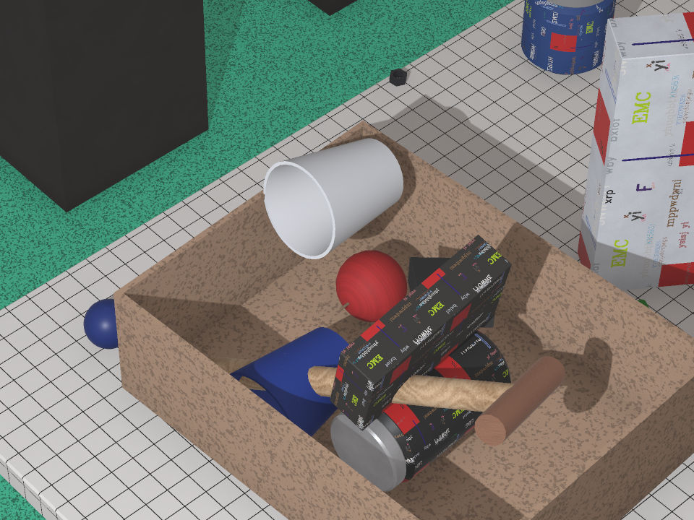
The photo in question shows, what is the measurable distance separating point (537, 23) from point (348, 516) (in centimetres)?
64.5

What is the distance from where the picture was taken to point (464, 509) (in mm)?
1806

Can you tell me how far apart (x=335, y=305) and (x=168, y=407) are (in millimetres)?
199

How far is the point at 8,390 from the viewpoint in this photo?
1893 millimetres

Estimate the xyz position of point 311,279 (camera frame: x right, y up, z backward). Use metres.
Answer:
(-0.033, -0.018, -1.986)

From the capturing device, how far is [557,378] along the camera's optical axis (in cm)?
174.0

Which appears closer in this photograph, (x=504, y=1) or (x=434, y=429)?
(x=434, y=429)

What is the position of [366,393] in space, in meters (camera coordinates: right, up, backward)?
(0.015, -0.105, -1.710)

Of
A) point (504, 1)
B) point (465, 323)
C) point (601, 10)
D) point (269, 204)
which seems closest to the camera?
point (465, 323)

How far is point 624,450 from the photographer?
1728mm

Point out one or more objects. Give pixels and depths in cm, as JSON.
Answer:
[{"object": "cup", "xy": [346, 189], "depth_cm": 184.9}, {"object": "nut", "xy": [397, 74], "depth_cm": 218.4}]

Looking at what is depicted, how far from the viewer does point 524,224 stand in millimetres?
2044

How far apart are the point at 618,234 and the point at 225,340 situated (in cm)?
36.0

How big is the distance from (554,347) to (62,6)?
1257mm

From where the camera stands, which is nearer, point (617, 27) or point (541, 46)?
point (617, 27)

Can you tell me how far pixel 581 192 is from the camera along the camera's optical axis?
81.68 inches

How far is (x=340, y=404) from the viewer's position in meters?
1.76

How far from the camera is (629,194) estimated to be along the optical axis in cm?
189.6
